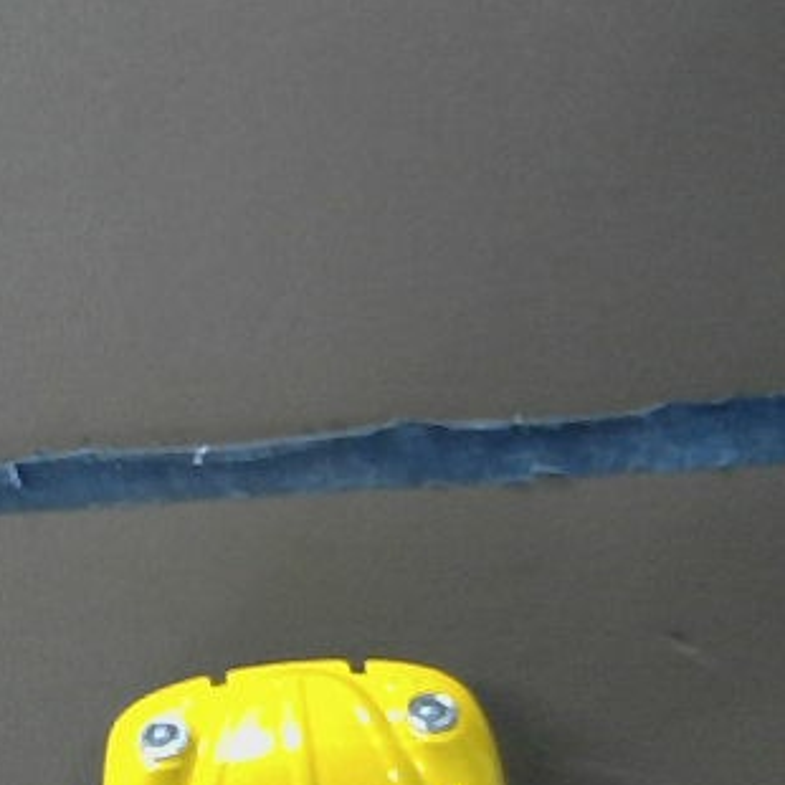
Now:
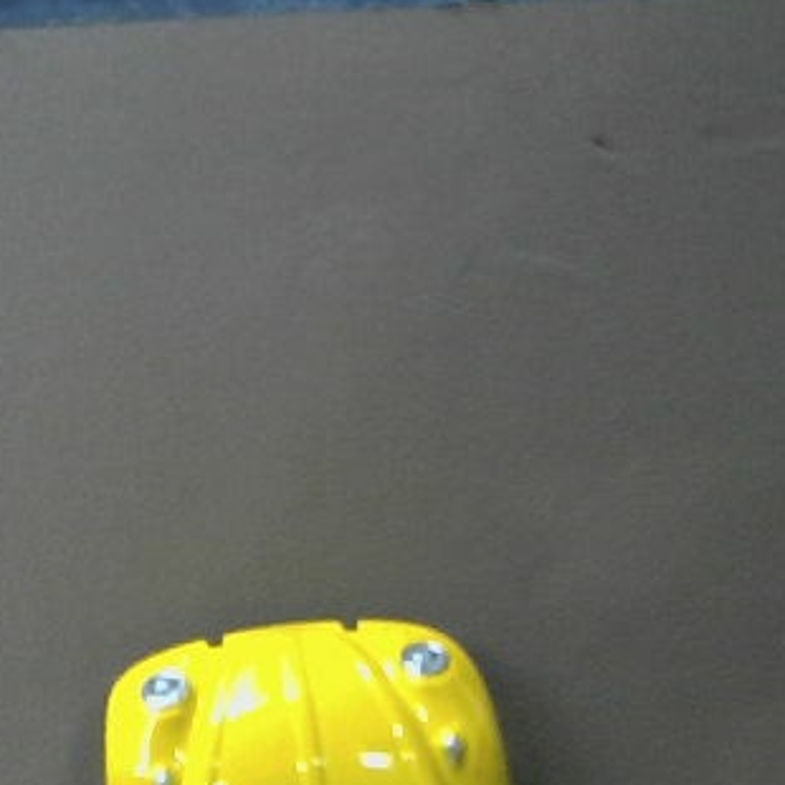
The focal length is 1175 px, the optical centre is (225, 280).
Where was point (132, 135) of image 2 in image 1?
[177, 632]
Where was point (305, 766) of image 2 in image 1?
moved
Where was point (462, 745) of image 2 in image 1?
moved
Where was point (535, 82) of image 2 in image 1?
[608, 571]
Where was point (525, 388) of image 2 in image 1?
out of view
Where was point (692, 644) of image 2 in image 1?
out of view
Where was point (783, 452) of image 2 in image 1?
out of view
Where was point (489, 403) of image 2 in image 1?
out of view
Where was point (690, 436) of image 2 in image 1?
out of view
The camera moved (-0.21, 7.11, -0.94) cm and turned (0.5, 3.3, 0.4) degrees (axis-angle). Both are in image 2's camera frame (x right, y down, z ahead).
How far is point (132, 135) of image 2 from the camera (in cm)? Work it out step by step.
Same point in image 1: (177, 632)
Lens distortion: small
Without the rotation = (177, 632) rotated by (-0.5, -3.3, -0.4) degrees = (111, 645)
Disparity in y = 645 - 135 = 510 px
Pixels from centre = 645 - 280 = 365 px
Depth = (focal length * move down - pixels from centre * move ahead) / disparity = (1175 * 7.11 - 365 * (-0.94)) / 510 = (8354.25 - (-343.1)) / 510 = 8697.35 / 510 = 17.1 cm
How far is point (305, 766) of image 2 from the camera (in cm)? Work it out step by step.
Same point in image 1: it moved, so can't triangulate
Depth by eye ≈ 12.9 cm
